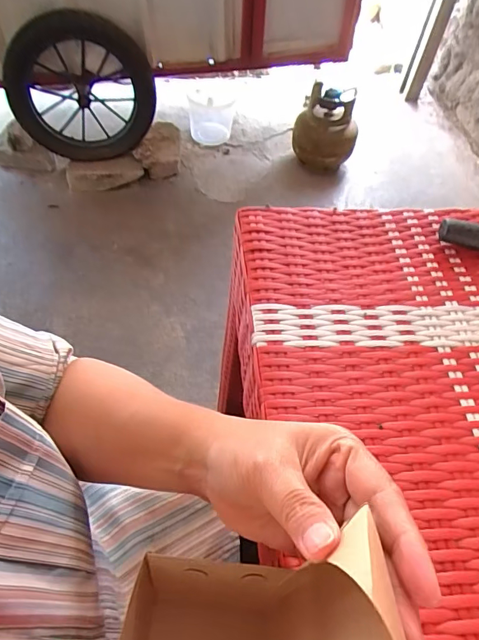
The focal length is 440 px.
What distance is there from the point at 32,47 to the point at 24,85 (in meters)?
0.13

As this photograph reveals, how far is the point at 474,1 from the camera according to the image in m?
2.02

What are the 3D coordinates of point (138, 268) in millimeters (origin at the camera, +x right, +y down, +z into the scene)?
(-325, -165, 1409)

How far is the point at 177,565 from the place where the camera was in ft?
0.79

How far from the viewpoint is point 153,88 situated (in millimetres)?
1407

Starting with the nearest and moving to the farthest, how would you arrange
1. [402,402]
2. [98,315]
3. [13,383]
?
[13,383] < [402,402] < [98,315]

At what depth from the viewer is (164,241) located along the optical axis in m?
1.45

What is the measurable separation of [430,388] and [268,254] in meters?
0.20

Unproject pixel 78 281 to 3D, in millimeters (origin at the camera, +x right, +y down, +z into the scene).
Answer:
(-504, -121, 1365)

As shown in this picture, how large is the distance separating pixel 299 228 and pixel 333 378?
0.606 ft

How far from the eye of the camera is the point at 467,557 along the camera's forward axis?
0.30 meters

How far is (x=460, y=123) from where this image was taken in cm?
207.6

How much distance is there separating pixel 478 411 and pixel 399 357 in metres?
0.07

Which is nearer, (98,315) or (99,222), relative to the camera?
(98,315)

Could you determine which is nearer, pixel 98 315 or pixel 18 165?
pixel 98 315

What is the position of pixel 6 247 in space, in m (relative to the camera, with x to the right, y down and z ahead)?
(-0.756, -0.236, 1.416)

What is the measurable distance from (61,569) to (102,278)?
1168mm

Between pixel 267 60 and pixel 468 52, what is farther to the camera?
pixel 468 52

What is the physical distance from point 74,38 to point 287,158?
870mm

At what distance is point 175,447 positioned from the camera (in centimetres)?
28.3

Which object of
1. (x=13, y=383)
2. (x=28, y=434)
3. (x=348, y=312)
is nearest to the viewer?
(x=28, y=434)

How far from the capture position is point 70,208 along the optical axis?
156.3 centimetres

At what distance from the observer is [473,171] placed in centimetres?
194.8
